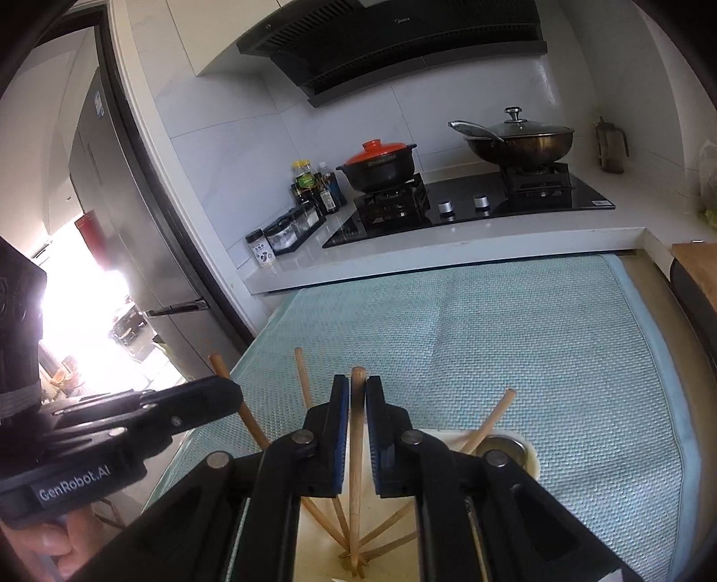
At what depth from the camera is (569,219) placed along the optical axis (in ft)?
1.31

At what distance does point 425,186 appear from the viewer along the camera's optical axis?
2.913 ft

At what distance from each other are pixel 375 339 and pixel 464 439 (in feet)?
0.99

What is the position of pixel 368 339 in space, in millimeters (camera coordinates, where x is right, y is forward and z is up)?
(23, 456, -49)

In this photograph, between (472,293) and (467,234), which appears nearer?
(472,293)

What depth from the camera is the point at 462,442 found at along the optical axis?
0.491 feet

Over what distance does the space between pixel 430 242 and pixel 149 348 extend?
482.9 cm

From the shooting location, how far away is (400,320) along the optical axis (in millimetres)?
461

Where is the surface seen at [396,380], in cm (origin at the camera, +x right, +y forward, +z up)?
(5.8, 36.8, -9.7)

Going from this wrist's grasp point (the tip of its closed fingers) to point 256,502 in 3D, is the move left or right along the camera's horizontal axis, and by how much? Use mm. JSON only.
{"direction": "left", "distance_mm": 24}

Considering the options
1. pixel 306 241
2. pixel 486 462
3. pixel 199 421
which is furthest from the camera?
pixel 306 241

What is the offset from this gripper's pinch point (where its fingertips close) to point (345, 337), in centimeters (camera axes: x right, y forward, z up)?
(-1.6, 35.4, -1.2)

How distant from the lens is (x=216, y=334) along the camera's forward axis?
3.073 ft

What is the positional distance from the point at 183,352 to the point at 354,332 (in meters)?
1.25

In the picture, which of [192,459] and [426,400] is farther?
[192,459]

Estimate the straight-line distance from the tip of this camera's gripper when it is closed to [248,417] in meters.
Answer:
0.06

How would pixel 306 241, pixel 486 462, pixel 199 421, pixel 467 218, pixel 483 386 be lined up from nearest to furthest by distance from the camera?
pixel 486 462
pixel 199 421
pixel 483 386
pixel 467 218
pixel 306 241

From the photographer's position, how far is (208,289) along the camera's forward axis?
0.76 metres

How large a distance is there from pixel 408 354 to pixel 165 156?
2.483ft

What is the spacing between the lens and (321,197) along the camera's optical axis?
3.280 ft

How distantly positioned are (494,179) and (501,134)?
0.28 m

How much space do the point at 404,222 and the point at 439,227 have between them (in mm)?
108

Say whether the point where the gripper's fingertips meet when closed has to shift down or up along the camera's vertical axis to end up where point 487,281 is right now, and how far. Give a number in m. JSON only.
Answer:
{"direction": "up", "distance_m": 0.086}

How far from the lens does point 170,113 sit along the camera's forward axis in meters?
0.50

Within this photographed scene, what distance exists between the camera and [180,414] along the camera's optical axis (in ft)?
0.33

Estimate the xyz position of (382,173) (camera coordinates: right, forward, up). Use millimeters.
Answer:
(76, 682, 370)
